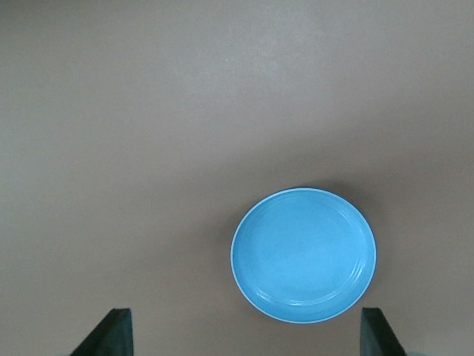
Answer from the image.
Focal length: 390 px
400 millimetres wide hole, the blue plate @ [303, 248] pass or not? yes
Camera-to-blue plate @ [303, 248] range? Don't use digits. five hundred forty-one millimetres
